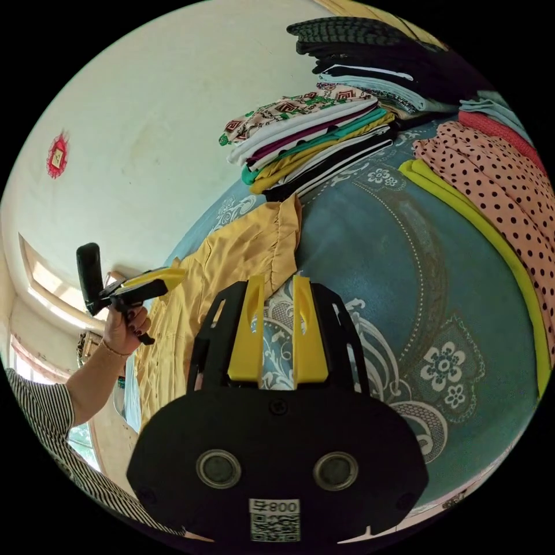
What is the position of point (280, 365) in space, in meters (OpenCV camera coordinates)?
(0.005, 0.125, 0.223)

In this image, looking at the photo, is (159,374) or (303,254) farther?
(159,374)

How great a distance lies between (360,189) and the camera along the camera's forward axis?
0.268 metres

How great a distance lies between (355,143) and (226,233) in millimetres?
456

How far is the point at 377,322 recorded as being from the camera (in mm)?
174

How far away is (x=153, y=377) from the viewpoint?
0.503 m

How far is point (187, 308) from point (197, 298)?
0.071 m

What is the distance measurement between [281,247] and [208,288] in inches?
10.48

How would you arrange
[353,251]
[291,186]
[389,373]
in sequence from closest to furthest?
[389,373] → [353,251] → [291,186]

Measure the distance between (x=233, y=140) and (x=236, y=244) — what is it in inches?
10.51

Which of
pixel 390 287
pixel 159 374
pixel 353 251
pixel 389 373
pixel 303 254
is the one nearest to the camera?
pixel 389 373

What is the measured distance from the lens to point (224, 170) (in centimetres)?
78.1

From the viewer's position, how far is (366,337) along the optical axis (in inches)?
6.86

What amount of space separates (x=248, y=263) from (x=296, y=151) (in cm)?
28.9

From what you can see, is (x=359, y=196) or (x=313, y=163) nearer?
(x=359, y=196)

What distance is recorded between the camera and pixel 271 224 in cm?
36.2

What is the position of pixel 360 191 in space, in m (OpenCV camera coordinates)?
(0.163, -0.175, 0.266)

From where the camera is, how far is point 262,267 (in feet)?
1.061

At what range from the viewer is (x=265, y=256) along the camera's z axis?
33.2 centimetres

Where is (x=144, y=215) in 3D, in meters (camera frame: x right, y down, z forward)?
(-0.890, -0.437, 0.817)

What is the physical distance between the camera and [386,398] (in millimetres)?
129

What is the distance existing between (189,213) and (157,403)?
41.23 inches

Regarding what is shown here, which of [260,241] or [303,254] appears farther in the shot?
[260,241]
